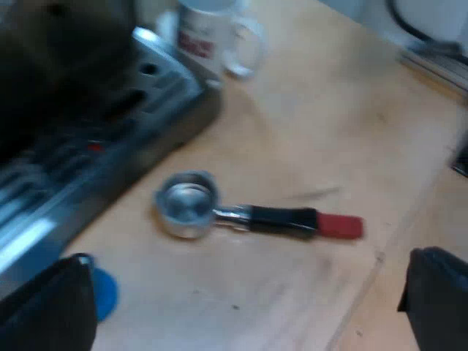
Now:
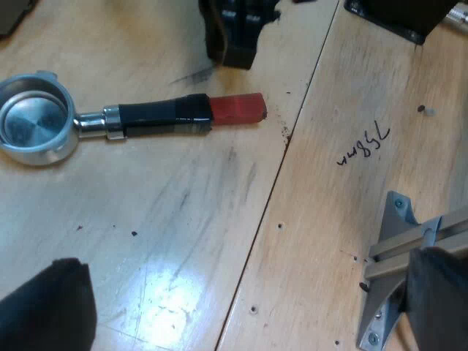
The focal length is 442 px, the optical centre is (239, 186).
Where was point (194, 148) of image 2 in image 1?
[298, 251]
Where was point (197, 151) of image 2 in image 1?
[300, 254]
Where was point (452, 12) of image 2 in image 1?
out of view
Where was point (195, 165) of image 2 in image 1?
[296, 264]
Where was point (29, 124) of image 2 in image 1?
[184, 206]
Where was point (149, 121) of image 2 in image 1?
[268, 221]
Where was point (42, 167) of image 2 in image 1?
[183, 239]
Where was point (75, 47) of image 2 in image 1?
[227, 159]
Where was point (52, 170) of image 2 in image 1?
[188, 243]
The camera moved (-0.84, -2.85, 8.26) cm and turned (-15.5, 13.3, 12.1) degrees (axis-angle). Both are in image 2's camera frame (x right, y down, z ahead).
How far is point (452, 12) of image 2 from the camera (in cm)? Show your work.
Match in image 1: out of view, so can't triangulate
Estimated depth ≈ 47.8 cm
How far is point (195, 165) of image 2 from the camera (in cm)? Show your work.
Match in image 1: (296, 264)
Lens distortion: small
Without the rotation = (296, 264) rotated by (15.5, -13.3, -12.1) degrees = (195, 141)
Shift in y = 141 − 165 = -24 px
Pixels from centre = 141 − 186 = -45 px
Depth = (focal length × move down − pixels from centre × move ahead) ÷ shift = (442 × (-2.85) − (-45) × 8.26) ÷ (-24) = (-1259.7 − (-371.7)) ÷ (-24) = -888 ÷ (-24) = 37.0 cm
